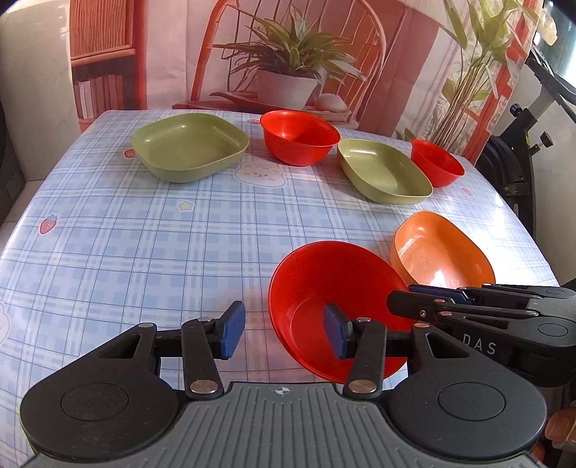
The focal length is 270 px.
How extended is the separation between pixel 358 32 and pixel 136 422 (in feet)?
2.256

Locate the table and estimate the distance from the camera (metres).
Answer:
(126, 234), 0.248 metres

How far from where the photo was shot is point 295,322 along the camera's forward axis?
0.215m

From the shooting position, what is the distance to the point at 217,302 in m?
0.225

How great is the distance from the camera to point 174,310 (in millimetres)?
210

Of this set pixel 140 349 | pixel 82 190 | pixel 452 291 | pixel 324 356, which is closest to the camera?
pixel 140 349

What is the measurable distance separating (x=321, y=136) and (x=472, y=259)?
0.292 meters

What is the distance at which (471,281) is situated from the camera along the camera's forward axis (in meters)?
0.292

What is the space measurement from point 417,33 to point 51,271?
2.671 ft

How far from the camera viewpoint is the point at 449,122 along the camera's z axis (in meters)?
0.652

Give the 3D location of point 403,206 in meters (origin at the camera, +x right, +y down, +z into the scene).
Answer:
(0.181, -0.055, 0.375)

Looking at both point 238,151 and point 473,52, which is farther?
point 473,52

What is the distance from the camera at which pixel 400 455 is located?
0.036 meters

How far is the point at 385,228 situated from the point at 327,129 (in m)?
0.183

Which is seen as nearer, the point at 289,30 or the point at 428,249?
the point at 428,249

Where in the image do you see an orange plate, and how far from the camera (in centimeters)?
(439, 252), 32.0 centimeters

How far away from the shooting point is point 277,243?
28.1cm

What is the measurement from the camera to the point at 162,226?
0.265m

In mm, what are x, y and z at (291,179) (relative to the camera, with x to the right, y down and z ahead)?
(12, -86, 360)
